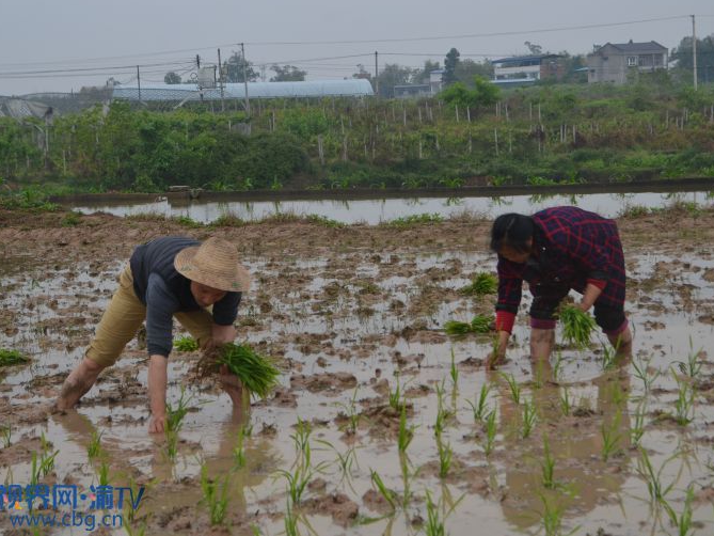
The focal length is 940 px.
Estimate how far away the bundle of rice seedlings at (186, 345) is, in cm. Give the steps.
Edges: (173, 344), (198, 345)
Physical size ≈ 17.7 cm
Apparent size = sqrt((198 - 173)^2 + (345 - 344)^2) = 25 px
Distance = focal length * physical size / apparent size = 940 * 17.7 / 25 = 665.5 cm
